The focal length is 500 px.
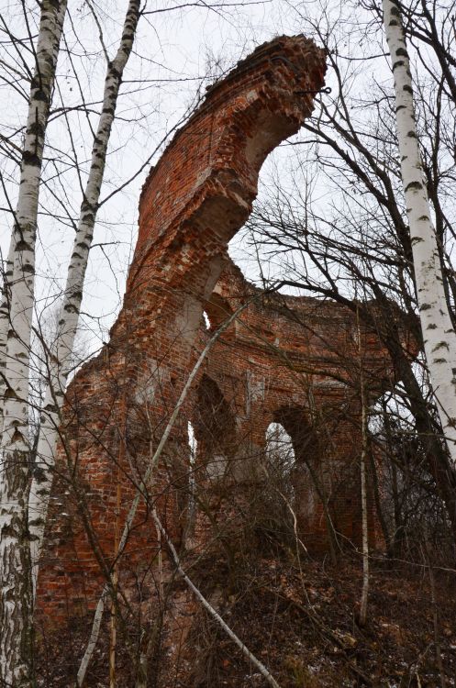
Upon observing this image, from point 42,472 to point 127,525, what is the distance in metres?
1.07

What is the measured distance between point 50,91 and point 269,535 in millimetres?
5257

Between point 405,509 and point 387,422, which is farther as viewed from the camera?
point 405,509

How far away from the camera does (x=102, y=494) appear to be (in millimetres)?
5207

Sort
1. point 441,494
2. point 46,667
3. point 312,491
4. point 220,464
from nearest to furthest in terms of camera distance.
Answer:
point 46,667 → point 441,494 → point 220,464 → point 312,491

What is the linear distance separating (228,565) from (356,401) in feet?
10.9

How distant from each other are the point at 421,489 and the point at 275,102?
18.1 ft

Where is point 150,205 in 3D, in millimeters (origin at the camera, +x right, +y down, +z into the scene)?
(-1191, -2134, 7723)

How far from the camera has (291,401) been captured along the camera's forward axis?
1215 centimetres

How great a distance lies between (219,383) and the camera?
10.9 metres

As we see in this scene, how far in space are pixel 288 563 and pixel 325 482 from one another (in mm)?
4230

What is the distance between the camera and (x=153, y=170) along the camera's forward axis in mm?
8391

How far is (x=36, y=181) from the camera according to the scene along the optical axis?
3.49m

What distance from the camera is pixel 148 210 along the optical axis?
7.78m

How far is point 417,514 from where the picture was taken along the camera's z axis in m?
6.82

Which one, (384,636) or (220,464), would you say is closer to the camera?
(384,636)

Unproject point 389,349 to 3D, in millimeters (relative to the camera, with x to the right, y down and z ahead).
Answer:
(2057, 76, 6367)

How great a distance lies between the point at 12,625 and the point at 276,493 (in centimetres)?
384

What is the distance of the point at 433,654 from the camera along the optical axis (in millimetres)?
4121

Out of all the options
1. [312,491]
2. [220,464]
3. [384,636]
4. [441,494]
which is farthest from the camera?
[312,491]

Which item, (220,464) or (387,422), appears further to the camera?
(220,464)

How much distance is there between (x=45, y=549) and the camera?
4941mm

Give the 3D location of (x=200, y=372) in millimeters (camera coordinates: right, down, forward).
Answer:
(-399, 419, 7246)
